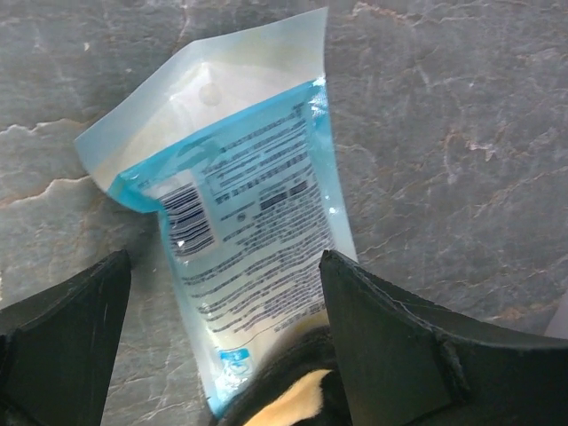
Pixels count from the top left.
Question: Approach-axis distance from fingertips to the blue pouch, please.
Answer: around 0.6 in

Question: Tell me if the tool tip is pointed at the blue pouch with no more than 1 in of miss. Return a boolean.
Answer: false

